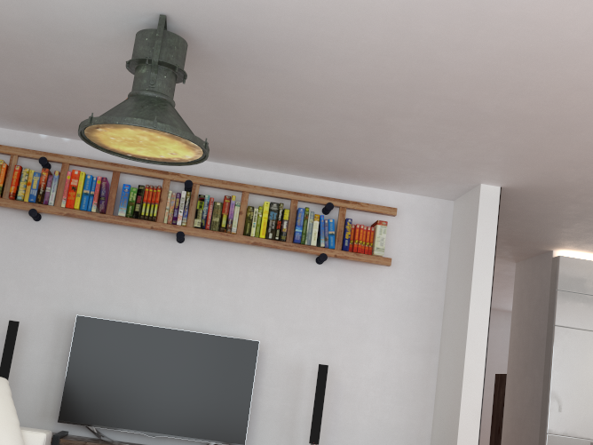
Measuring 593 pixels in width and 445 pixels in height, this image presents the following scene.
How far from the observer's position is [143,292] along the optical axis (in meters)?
5.44

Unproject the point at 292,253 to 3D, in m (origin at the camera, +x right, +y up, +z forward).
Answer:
(-0.03, -0.22, 5.64)

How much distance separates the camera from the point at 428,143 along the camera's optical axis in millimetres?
4686

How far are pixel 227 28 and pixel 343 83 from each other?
0.72m

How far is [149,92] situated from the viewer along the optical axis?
339 centimetres

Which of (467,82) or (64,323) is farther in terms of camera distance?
(64,323)

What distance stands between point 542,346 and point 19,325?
14.5 ft

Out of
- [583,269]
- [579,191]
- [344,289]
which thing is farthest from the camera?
[583,269]

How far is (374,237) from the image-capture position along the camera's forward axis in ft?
18.3

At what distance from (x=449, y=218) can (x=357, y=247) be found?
80 cm

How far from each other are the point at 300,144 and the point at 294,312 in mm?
1256

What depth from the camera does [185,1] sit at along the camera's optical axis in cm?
330

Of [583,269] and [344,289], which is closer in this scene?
[344,289]

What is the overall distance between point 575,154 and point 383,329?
6.06ft

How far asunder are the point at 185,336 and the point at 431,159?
1985 millimetres

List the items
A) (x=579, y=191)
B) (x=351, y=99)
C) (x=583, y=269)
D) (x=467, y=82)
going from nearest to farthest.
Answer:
1. (x=467, y=82)
2. (x=351, y=99)
3. (x=579, y=191)
4. (x=583, y=269)

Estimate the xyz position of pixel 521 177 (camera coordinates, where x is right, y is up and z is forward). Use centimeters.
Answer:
(144, 29, 510)

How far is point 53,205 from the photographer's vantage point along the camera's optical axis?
533cm

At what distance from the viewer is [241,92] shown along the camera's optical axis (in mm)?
4261

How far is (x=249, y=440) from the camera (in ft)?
17.6

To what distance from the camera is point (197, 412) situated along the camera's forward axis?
5.15 meters

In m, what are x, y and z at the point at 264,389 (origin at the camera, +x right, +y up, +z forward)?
(-0.22, -1.16, 5.43)

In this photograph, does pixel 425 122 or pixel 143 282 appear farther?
pixel 143 282
